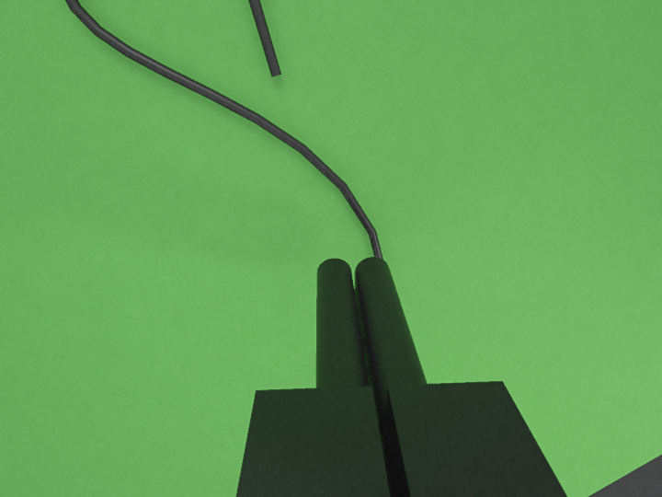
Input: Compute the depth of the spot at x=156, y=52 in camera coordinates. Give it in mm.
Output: Approx. 119 mm
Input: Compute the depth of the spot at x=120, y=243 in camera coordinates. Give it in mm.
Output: Approx. 149 mm
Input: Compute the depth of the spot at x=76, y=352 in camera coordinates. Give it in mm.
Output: Approx. 173 mm
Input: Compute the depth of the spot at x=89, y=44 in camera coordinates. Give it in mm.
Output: Approx. 117 mm
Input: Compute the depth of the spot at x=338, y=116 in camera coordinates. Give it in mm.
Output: Approx. 129 mm
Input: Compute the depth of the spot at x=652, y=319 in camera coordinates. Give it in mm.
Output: Approx. 175 mm
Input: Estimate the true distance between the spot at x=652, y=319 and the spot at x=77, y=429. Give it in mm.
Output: Approx. 290 mm
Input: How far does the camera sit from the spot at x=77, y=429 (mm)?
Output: Approx. 197 mm
